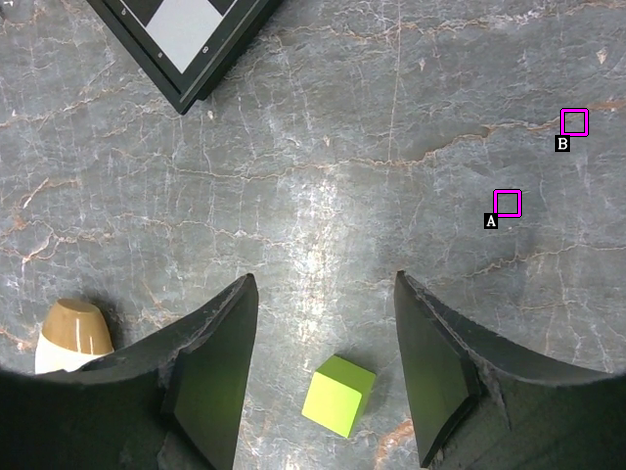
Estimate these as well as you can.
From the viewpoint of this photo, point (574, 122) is 0.17m away.
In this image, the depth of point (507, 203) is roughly 0.18m.
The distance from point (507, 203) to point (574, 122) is 0.04m.
